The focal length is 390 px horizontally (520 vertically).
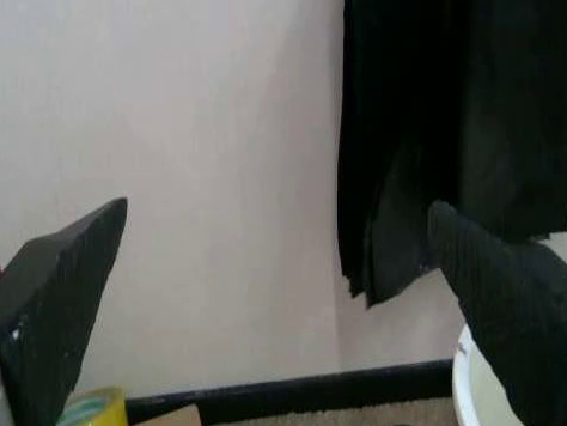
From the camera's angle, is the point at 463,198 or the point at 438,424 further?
the point at 438,424

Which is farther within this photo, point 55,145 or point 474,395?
point 55,145

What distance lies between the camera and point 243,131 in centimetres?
47.5

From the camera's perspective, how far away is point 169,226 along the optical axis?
1.642ft

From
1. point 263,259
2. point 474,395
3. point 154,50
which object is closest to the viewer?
point 474,395

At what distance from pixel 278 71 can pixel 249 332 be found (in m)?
0.281

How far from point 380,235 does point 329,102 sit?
0.443 feet

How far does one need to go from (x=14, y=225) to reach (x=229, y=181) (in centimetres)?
28.6

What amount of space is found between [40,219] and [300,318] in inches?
14.65

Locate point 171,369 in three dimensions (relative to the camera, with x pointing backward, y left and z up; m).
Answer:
(-0.569, 0.168, -0.177)

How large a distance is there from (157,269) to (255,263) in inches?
5.33

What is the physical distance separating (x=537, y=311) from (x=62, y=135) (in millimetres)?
491

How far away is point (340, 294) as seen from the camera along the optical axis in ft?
1.858

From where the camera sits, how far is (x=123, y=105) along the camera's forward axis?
0.447m

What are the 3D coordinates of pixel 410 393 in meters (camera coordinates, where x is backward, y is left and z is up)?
(-0.630, -0.201, -0.214)

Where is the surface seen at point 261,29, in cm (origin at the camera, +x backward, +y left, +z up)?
(-44.3, 2.5, 15.8)

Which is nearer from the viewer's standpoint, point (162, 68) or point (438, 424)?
point (162, 68)

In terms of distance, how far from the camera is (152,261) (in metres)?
0.512

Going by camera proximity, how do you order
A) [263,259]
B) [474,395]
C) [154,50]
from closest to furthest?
1. [474,395]
2. [154,50]
3. [263,259]

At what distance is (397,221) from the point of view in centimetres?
47.2

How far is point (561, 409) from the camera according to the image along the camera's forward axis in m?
0.085

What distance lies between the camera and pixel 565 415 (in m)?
0.084

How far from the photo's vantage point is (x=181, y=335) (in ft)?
1.812
